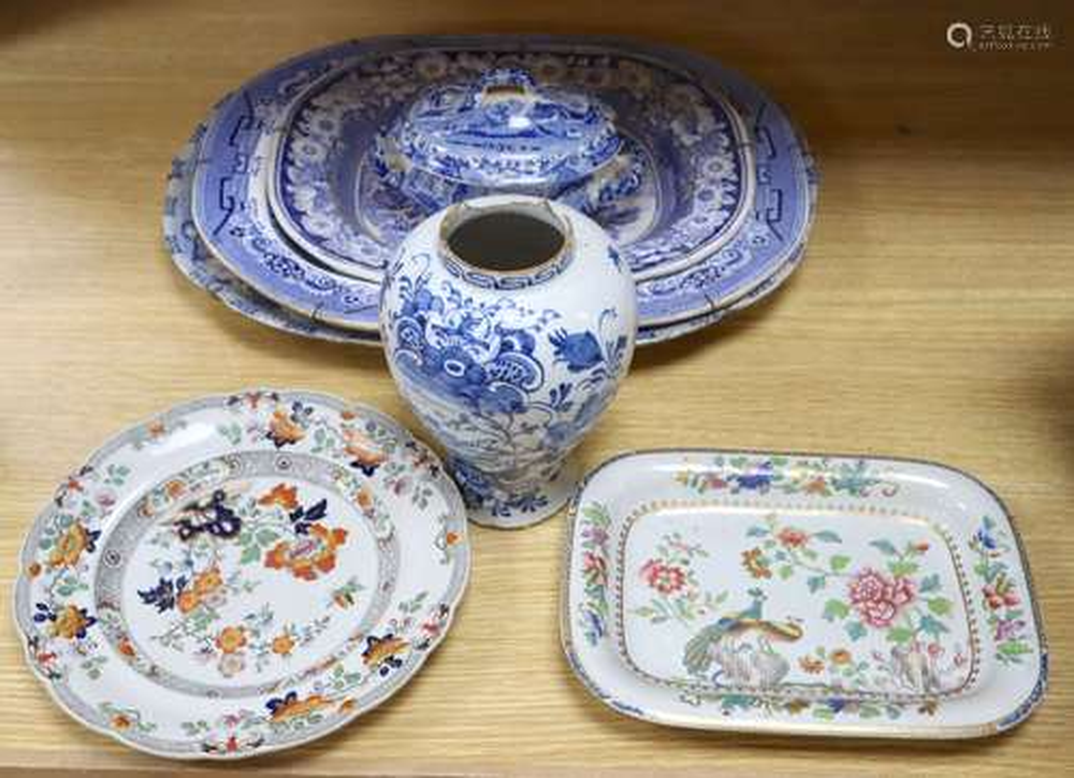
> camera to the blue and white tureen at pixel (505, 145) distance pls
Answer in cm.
126.4
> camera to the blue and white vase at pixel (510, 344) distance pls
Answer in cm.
99.2
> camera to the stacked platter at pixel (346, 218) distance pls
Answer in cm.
127.6
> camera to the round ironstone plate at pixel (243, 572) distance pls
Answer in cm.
108.6
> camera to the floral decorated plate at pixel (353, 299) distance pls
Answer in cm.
117.5
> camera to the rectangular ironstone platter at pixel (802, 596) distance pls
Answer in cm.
107.9
